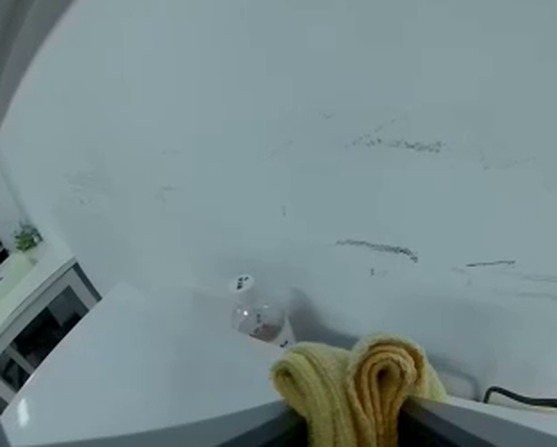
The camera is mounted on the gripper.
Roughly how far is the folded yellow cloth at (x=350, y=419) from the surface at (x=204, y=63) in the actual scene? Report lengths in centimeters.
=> The distance from the folded yellow cloth at (x=350, y=419) to the surface at (x=204, y=63) is 29.9 centimeters.
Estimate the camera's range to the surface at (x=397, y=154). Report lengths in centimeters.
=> The surface at (x=397, y=154) has a depth from the camera of 19.1 centimeters.
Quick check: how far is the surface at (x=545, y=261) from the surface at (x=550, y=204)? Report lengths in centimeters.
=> distance from the surface at (x=545, y=261) to the surface at (x=550, y=204) is roughly 5.3 centimeters
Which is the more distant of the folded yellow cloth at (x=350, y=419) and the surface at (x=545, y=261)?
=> In terms of distance to the camera, between the folded yellow cloth at (x=350, y=419) and the surface at (x=545, y=261) the larger belongs to the surface at (x=545, y=261).
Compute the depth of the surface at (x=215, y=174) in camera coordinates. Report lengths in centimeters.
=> The distance between the lens and the surface at (x=215, y=174) is 31.7 centimeters.
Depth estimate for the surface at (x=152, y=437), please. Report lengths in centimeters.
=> The surface at (x=152, y=437) sits 6.1 centimeters from the camera.
